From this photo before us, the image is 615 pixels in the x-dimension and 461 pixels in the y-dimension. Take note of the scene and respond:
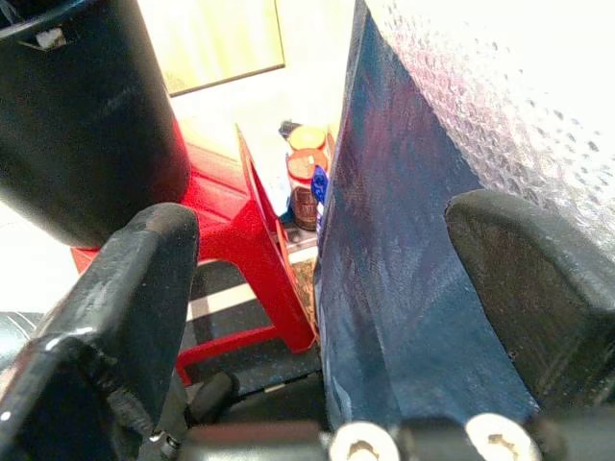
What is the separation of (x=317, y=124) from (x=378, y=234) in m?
0.862

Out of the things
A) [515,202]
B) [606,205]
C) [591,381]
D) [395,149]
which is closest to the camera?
[591,381]

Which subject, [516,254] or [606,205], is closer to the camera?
[516,254]

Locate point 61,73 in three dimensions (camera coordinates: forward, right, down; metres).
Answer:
(0.310, -0.198, -0.122)

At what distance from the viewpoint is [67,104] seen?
33.0cm

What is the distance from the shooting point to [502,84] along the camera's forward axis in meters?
0.134

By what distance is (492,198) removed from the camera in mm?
87

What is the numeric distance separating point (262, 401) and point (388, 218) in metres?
0.596

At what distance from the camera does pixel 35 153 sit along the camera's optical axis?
0.349 m

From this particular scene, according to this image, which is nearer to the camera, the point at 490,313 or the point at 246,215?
the point at 490,313

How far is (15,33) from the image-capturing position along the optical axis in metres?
0.273

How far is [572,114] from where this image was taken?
0.109m

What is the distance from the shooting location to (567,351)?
0.063 m

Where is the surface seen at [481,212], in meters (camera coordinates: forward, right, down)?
(0.085, 0.038, -0.003)

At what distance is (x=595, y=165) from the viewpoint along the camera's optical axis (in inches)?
4.28

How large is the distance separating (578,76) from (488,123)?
4.9 cm

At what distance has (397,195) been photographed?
290mm

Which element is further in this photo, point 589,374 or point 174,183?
point 174,183

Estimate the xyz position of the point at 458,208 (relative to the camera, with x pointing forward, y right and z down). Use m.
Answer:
(0.096, 0.038, -0.004)

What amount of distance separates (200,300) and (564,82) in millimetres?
879

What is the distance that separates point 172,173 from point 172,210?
422mm

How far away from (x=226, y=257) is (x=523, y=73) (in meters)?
0.439

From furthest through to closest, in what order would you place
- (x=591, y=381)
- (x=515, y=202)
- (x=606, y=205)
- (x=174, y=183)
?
(x=174, y=183), (x=606, y=205), (x=515, y=202), (x=591, y=381)
